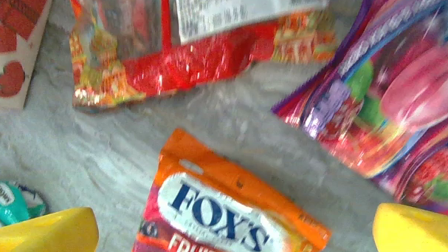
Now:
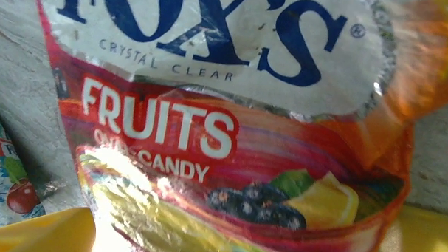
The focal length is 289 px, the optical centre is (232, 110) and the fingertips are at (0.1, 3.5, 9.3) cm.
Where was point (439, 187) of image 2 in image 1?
out of view
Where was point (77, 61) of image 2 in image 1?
[172, 226]
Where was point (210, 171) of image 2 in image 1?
out of view
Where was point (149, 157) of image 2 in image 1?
out of view
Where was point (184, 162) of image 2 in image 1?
out of view
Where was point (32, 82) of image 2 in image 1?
[100, 213]
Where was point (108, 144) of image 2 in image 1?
out of view
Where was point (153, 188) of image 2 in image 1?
out of view
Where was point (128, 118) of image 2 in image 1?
out of view
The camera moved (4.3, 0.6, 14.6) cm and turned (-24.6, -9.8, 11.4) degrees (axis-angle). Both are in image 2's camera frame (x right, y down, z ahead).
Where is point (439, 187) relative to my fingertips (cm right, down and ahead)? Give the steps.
Same point in image 1: out of view, so can't triangulate
Depth by eye ≈ 8.4 cm
Right of the camera = (x - centre x) · depth / focal length = (439 - 232) · 8.4 / 289 = 6.0 cm
Down from the camera = (y - centre y) · depth / focal length = (187 - 110) · 8.4 / 289 = 2.2 cm
From the fingertips = (right, down, depth) - fingertips = (6.0, 2.2, 8.4) - (0.1, 3.5, 9.3) = (5.9, -1.3, -0.9) cm
Between the fingers? no
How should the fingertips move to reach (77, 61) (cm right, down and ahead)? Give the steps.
Same point in image 1: (172, 226)
Lens distortion: small
With the camera's turn undone = (172, 226) rotated by (24.6, 9.8, -11.4) degrees = (235, 100)
Shift in x = 235 - 77 = 158 px
Pixels from centre = 235 - 232 = 3 px
Depth = (focal length · move right - pixels from centre · move ahead) / shift = (289 · 4.3 - 3 · 14.6) / 158 = (1242.7 - 43.8) / 158 = 1198.9 / 158 = 7.6 cm
Right of the camera = (x - centre x) · depth / focal length = (77 - 232) · 7.6 / 289 = -4.1 cm
Down from the camera = (y - centre y) · depth / focal length = (61 - 110) · 7.6 / 289 = -1.3 cm
From the fingertips = (right, down, depth) - fingertips = (-4.1, -1.3, 7.6) - (0.1, 3.5, 9.3) = (-4.2, -4.8, -1.7) cm
Between the fingers? no
